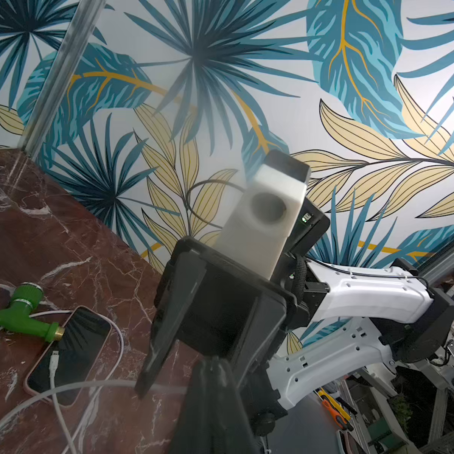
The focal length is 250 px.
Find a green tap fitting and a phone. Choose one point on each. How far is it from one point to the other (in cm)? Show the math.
Green tap fitting: pixel (12, 317), depth ≈ 36.8 cm
Phone: pixel (80, 344), depth ≈ 42.1 cm
Gap in the image plane ≈ 9.3 cm
Depth gap = 42.1 - 36.8 = 5.3 cm
Straight-line distance = √(gap in the image plane² + depth gap²) = √(9.3² + 5.3²) = 10.7 cm
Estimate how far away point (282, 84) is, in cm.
58.8
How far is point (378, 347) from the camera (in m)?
0.393
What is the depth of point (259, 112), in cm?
61.3
